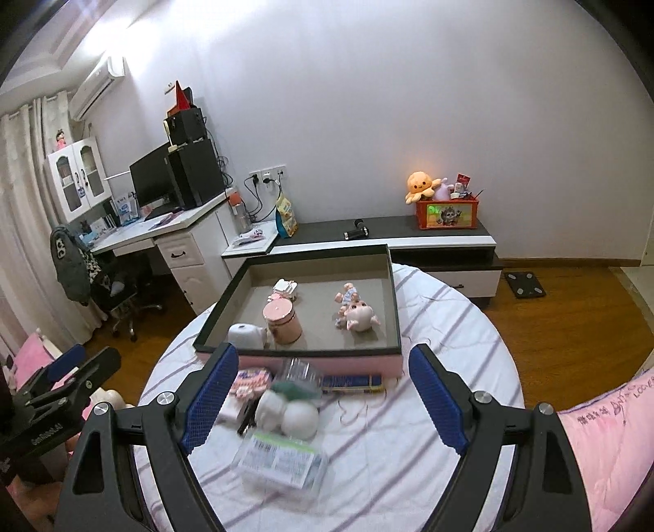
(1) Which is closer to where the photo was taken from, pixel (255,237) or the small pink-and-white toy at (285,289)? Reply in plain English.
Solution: The small pink-and-white toy at (285,289) is nearer the lens.
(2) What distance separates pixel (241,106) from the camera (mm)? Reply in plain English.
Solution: Looks like 1162 mm.
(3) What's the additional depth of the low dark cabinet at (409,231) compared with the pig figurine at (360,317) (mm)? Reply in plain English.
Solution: Around 885 mm deeper.
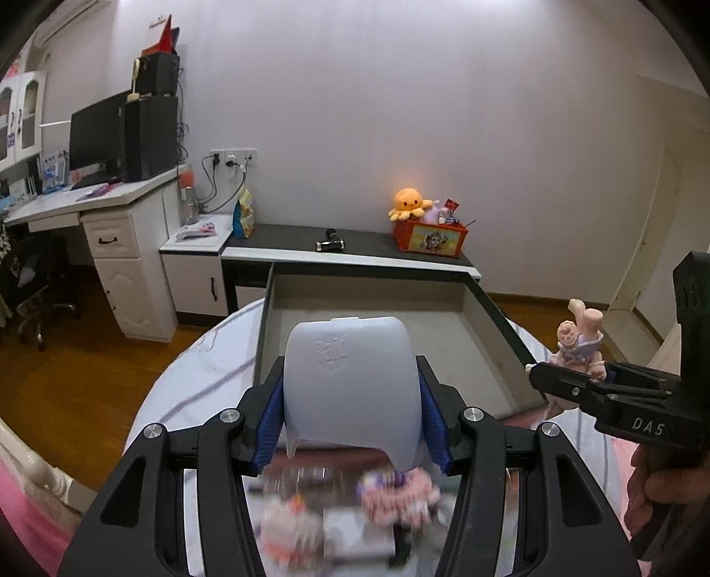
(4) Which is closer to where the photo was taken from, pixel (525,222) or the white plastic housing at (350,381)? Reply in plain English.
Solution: The white plastic housing at (350,381) is nearer the lens.
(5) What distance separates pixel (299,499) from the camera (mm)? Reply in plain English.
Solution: Looks like 138 mm.
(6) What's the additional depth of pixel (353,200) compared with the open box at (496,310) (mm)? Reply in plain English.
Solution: Around 1003 mm deeper.
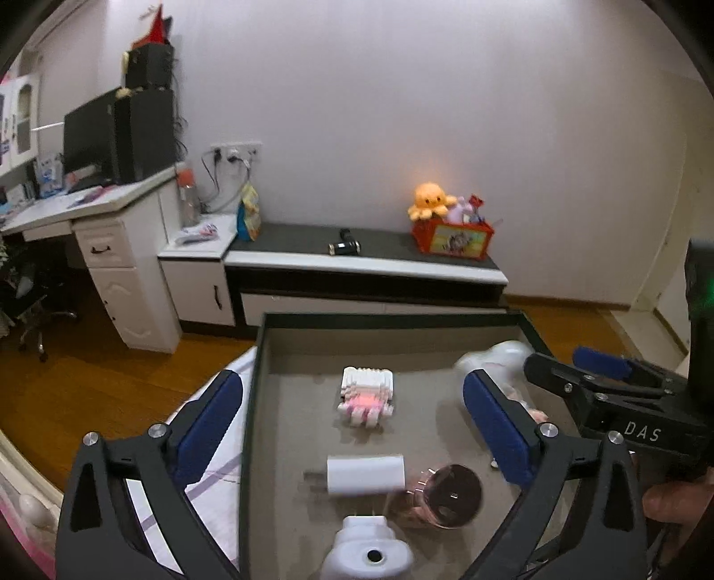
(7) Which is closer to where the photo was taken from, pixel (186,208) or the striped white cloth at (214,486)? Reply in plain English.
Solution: The striped white cloth at (214,486) is nearer the lens.
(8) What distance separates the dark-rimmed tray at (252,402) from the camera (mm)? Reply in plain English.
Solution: Looks like 169 mm.
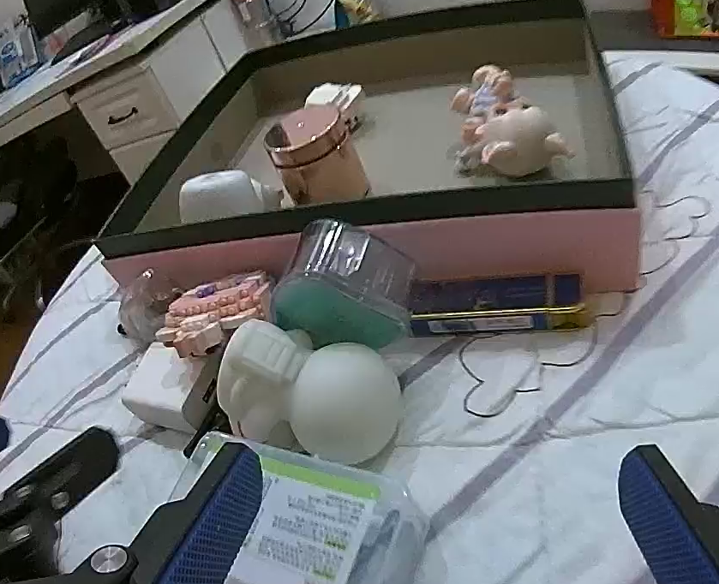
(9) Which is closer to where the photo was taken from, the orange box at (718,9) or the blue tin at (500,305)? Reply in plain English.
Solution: The blue tin is nearer the lens.
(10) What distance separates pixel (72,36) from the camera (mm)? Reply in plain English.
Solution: Looks like 1582 mm.
